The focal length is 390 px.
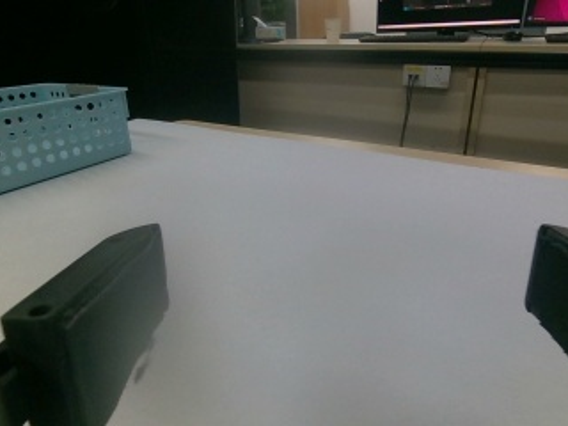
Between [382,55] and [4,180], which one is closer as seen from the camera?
[4,180]

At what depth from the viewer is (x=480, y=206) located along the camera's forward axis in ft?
1.088

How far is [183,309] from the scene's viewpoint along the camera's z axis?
0.774 feet

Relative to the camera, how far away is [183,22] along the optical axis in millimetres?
1241

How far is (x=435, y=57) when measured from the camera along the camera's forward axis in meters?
1.365

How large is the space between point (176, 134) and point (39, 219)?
28.9cm

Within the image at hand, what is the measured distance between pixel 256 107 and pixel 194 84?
575 mm

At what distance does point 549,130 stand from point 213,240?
1435 mm

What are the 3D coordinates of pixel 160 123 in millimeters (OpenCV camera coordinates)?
(-213, -156, 688)

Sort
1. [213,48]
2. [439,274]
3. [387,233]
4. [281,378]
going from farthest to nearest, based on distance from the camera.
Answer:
[213,48] > [387,233] > [439,274] > [281,378]

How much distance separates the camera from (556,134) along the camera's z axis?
128.7cm

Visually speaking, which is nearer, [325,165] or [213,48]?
[325,165]

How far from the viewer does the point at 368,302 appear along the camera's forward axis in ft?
0.751

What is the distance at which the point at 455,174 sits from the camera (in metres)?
0.400

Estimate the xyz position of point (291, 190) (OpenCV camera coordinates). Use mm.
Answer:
(9, -22, 385)

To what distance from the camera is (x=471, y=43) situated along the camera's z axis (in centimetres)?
132.5

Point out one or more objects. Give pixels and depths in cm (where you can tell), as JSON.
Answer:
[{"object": "keyboard", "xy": [416, 36]}, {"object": "wall socket", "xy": [426, 75], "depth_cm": 140.5}]

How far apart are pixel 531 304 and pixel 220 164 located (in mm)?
414
